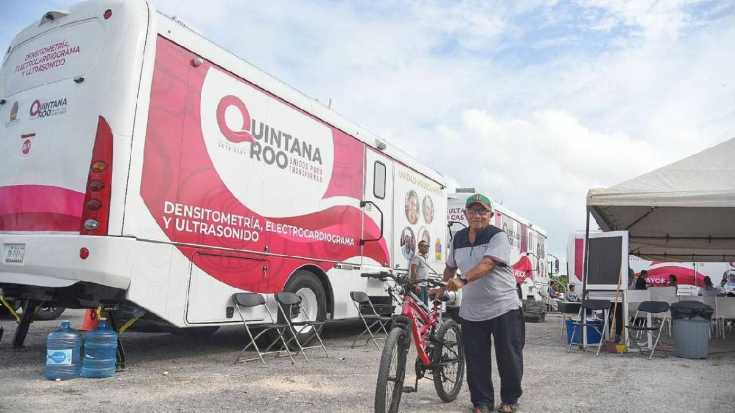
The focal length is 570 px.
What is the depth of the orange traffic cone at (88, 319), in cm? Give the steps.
Edge pixels: (94, 309), (86, 331)
Physical size ≈ 32.8 cm
Size in pixels = √((94 - 86)² + (331 - 309)²) = 23 px
Depth = focal length × physical size / size in pixels = 570 × 32.8 / 23 = 812.9 cm
